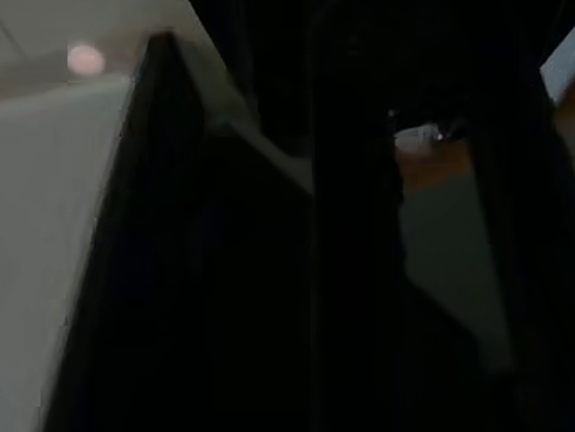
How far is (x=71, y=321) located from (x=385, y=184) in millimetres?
528

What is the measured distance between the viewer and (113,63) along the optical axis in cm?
80.0

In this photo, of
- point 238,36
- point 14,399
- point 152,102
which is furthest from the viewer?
point 152,102

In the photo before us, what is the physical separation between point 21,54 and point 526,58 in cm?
87.0

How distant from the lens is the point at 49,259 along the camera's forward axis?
0.612 meters

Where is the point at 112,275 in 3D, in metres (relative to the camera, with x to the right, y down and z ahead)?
(-0.152, 0.052, 0.593)

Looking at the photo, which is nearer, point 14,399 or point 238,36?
point 238,36

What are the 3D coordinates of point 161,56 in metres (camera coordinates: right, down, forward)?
(-0.145, -0.186, 0.789)

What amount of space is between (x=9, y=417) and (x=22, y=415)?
0.038 feet

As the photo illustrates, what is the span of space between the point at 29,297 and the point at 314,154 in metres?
0.572

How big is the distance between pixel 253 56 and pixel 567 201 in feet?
0.123

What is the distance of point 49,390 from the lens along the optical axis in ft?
1.670

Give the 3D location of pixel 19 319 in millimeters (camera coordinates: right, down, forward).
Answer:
(-225, 87, 570)

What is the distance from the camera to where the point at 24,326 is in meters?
0.563

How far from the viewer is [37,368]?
527 mm

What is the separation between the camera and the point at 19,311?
578 millimetres

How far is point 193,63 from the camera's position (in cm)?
84.2

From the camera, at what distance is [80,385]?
0.515m

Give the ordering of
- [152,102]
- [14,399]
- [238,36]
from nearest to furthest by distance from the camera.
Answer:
1. [238,36]
2. [14,399]
3. [152,102]

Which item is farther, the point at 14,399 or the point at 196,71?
the point at 196,71

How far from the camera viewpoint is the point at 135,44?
81.0cm

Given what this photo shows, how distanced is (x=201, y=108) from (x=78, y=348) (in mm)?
420
